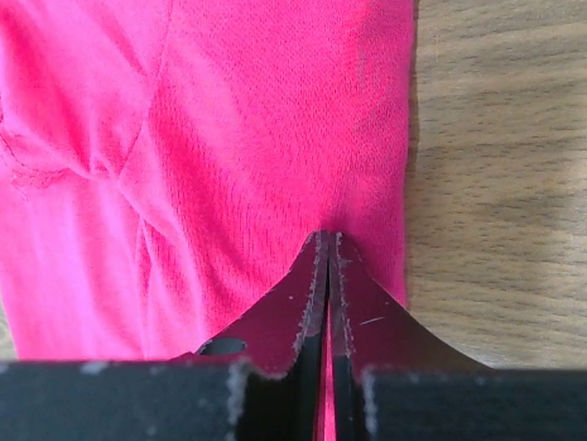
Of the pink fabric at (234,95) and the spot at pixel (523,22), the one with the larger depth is the pink fabric at (234,95).
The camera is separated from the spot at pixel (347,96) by 0.128 metres.
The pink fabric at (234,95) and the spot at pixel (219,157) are 0.019 metres apart.
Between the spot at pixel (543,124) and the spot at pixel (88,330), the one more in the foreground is the spot at pixel (543,124).
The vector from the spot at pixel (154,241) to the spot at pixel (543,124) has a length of 0.119 metres.
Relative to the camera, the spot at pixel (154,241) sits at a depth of 0.164 metres.
